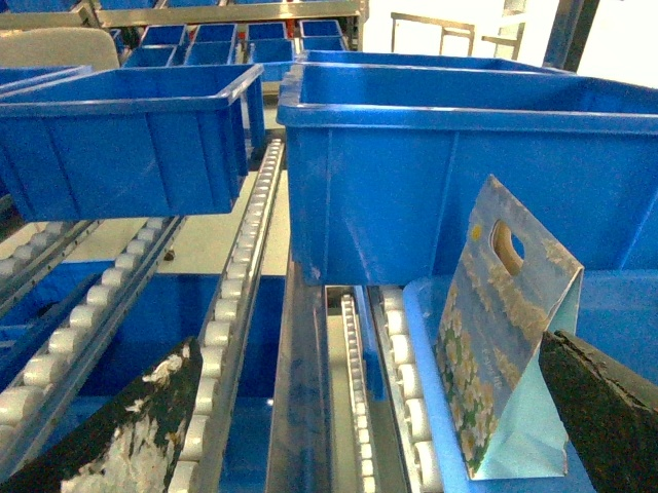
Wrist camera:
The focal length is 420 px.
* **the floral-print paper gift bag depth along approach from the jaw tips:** 10.8 centimeters.
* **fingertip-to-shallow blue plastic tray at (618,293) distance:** 40.2 centimeters.
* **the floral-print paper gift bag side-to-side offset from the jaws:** 8.5 centimeters right.
